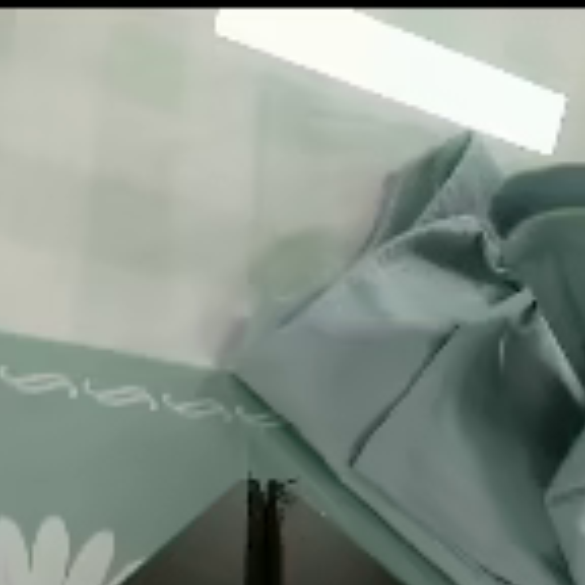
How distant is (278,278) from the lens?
452 millimetres

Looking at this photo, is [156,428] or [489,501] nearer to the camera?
[156,428]

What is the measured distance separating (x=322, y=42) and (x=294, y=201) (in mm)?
93

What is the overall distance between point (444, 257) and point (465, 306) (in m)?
0.027

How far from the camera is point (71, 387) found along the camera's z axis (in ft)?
1.264

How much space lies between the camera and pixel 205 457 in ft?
1.333

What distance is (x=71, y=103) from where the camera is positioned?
16.70 inches

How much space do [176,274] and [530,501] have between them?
0.683 ft

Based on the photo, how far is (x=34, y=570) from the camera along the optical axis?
0.356 metres

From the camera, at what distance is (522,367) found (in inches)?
19.50

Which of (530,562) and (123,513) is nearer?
(123,513)

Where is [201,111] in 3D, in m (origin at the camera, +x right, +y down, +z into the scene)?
(-0.042, -0.083, 0.458)

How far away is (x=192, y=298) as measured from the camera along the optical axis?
426mm

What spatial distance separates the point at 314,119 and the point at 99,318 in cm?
16.0

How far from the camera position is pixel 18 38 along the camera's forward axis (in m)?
0.421

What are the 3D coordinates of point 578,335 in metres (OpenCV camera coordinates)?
(0.131, 0.020, 0.449)

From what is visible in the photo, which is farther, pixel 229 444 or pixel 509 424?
pixel 509 424

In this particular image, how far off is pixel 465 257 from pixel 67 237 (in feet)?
0.665

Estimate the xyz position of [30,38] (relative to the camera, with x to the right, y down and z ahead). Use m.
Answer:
(-0.112, -0.108, 0.424)

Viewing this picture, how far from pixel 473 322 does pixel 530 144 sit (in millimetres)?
140

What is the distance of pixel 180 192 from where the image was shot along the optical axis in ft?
1.439
